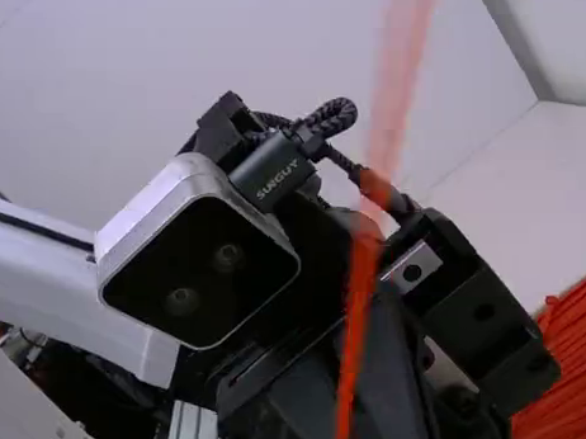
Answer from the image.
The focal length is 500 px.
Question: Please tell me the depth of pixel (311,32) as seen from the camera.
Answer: ~77.3 centimeters

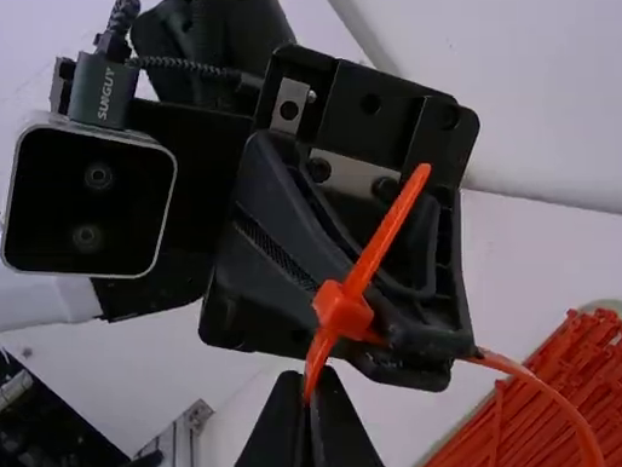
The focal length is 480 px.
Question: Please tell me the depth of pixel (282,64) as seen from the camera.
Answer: ~14.8 centimeters

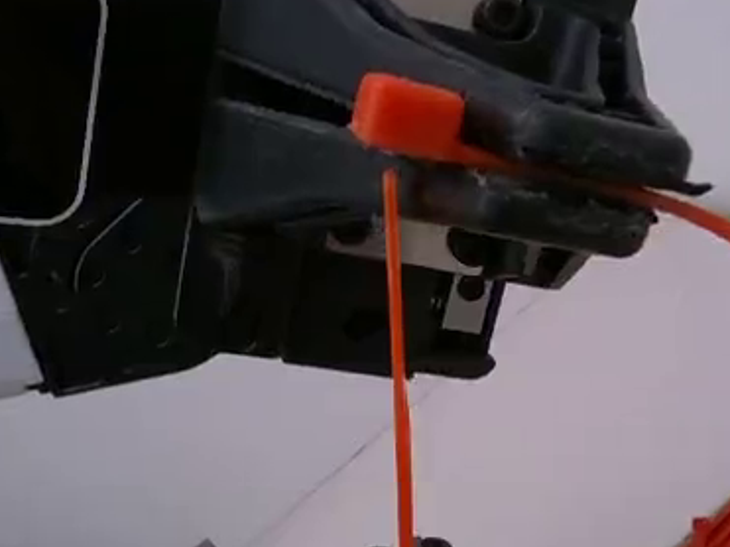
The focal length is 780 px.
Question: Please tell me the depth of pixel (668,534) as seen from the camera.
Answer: ~48.9 centimeters

